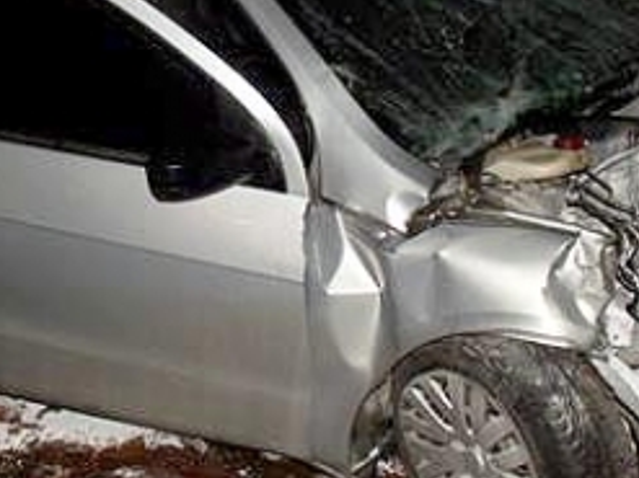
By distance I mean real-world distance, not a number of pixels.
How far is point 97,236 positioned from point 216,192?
1.33 ft

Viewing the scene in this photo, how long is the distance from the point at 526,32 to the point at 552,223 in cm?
88

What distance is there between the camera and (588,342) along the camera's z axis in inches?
114

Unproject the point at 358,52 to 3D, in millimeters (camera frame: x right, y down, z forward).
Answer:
(101, -484, 3341)

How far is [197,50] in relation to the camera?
3.13 metres

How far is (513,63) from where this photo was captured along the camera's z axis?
352 cm

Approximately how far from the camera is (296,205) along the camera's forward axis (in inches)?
122

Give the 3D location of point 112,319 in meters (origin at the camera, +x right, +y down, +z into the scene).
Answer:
(-0.55, 0.21, 3.41)

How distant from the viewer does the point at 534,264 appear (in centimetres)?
290

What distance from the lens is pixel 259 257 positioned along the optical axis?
10.3 ft

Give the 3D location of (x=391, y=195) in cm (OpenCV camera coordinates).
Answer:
(17, -11, 307)

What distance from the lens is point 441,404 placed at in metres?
3.16

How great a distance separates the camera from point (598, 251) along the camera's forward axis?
2917 mm

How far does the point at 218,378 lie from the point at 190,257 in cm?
36

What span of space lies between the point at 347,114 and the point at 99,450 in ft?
4.93

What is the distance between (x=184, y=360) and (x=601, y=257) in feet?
3.67

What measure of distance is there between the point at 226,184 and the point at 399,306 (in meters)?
0.50

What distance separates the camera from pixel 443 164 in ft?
10.5
